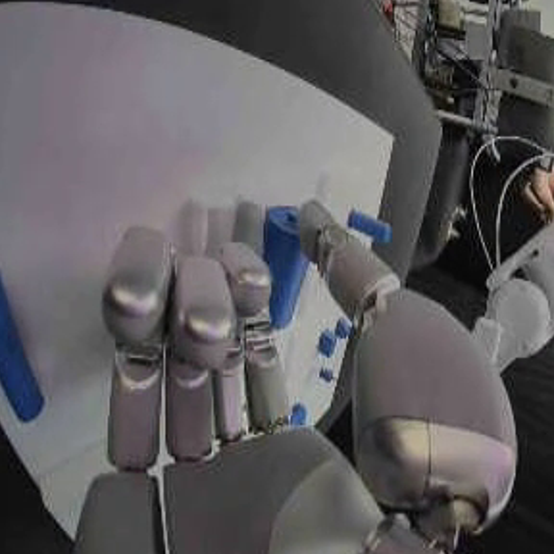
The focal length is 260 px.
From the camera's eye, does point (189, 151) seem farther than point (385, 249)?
No

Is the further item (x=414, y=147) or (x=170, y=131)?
(x=414, y=147)

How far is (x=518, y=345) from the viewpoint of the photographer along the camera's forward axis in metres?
0.23

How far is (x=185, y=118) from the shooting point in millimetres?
107

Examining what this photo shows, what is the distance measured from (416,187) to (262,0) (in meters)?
0.46

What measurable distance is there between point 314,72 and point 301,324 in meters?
0.18

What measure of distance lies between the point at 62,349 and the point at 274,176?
0.460 feet

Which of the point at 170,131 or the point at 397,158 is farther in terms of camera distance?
the point at 397,158

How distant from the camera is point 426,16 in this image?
2.675ft

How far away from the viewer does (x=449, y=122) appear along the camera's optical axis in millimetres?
1017

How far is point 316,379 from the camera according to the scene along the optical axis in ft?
1.13

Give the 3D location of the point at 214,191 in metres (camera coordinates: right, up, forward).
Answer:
(-0.033, 0.036, 0.133)

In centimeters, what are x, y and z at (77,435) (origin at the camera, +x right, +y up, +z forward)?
(-10.9, -6.8, 10.8)

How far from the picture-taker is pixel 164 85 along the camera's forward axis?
0.09m

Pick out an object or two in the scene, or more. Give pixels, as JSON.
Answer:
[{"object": "short blue peg", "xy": [283, 260]}]

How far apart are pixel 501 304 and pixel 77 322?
0.42m

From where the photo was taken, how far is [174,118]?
0.10 metres

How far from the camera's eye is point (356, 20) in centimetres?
17.1
